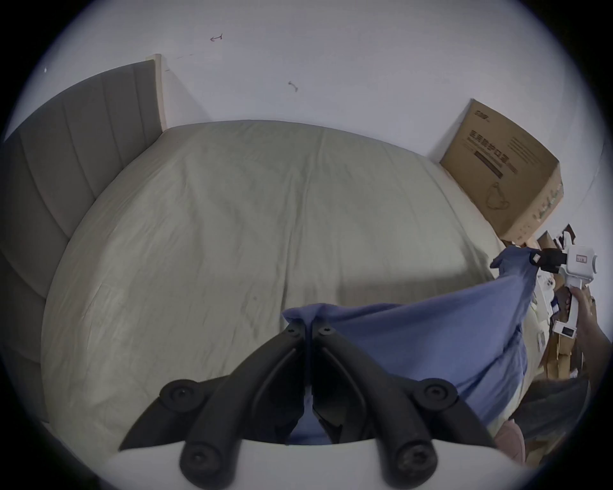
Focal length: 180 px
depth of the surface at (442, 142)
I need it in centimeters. I'd estimate 73.9 cm.
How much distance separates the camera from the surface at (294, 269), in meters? It's 0.251 m away.
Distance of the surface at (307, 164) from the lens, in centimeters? Somewhere near 43.5 cm.
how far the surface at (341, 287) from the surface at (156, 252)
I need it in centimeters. Roughly 29.0 cm.
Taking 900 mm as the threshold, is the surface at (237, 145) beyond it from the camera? no
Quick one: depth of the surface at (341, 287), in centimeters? I'd estimate 24.5 cm.
